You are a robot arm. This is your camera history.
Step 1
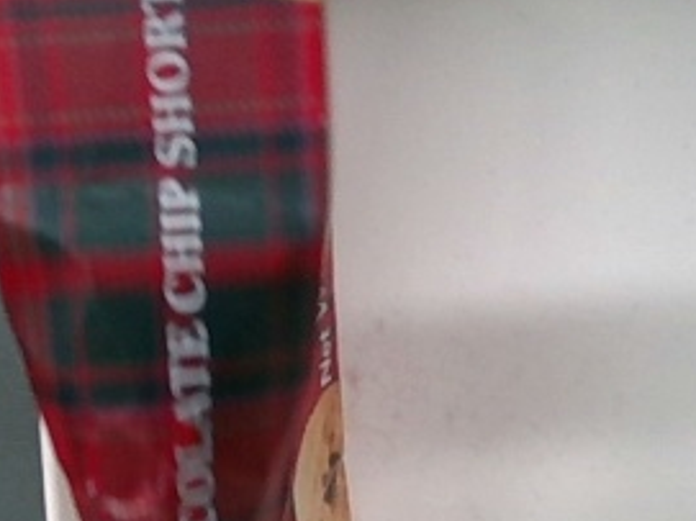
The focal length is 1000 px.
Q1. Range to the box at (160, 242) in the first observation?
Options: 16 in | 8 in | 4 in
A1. 4 in

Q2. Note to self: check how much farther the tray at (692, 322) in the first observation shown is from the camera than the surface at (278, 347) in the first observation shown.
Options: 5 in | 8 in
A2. 5 in

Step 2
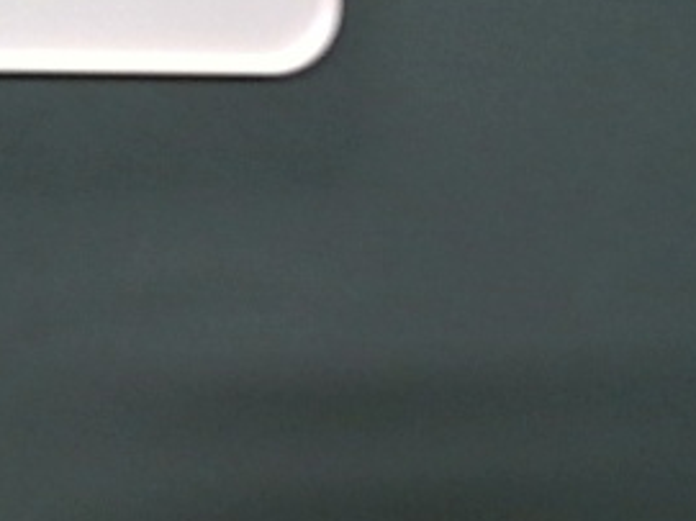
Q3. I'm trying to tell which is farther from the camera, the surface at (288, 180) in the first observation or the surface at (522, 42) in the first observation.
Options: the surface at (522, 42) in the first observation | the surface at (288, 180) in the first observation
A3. the surface at (522, 42) in the first observation

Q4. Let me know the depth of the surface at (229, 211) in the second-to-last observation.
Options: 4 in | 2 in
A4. 4 in

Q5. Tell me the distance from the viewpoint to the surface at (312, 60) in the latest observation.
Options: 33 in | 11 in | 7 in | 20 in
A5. 20 in

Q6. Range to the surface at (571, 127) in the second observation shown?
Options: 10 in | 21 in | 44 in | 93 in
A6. 21 in

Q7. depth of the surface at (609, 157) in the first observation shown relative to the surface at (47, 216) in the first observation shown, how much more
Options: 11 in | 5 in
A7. 5 in

